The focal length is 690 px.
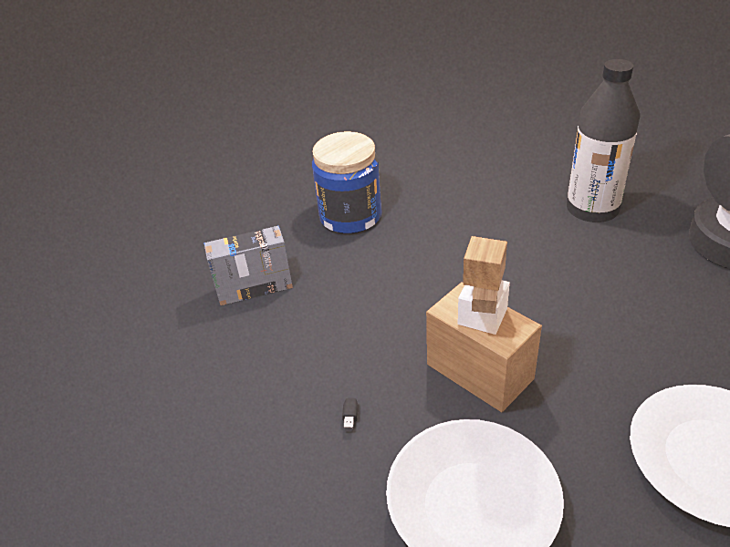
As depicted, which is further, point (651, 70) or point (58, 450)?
point (651, 70)

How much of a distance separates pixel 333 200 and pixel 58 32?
94.6 cm

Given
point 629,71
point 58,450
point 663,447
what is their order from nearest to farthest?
1. point 663,447
2. point 58,450
3. point 629,71

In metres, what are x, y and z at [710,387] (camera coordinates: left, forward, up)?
(-0.317, 0.637, -0.105)

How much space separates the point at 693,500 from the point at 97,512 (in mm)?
500

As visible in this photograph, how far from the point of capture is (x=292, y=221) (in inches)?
35.32

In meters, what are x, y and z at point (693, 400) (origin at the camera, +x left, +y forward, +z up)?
(-0.299, 0.632, -0.116)

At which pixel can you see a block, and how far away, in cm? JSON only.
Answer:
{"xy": [483, 352], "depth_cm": 62.0}

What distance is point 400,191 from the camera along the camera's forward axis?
0.929m

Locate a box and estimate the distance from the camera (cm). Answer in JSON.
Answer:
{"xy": [248, 264], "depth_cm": 76.1}

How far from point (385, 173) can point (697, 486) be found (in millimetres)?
557

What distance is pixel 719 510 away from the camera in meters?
0.553

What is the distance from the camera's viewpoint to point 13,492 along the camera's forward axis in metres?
0.624

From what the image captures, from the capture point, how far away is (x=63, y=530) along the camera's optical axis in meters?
0.593

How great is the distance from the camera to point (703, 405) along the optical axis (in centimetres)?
62.9

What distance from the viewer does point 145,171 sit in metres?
1.011

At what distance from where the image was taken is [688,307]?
73.5 centimetres

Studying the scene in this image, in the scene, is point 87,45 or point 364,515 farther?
point 87,45

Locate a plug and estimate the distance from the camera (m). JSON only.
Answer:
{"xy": [349, 413], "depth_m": 0.648}

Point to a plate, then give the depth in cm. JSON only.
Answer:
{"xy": [474, 489], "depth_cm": 59.0}

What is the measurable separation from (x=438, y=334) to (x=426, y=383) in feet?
0.192
